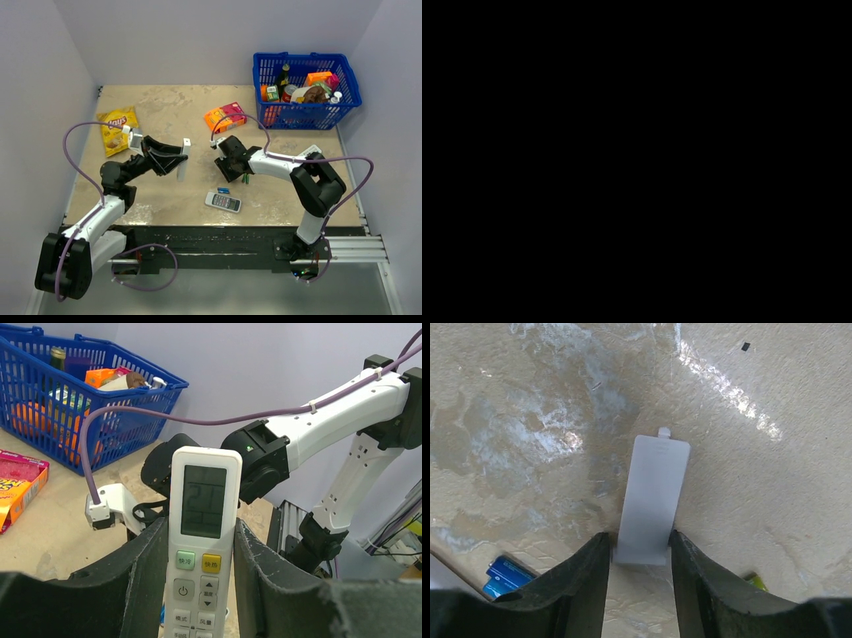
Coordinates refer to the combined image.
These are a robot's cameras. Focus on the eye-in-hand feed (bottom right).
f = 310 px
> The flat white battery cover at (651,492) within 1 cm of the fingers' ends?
Nope
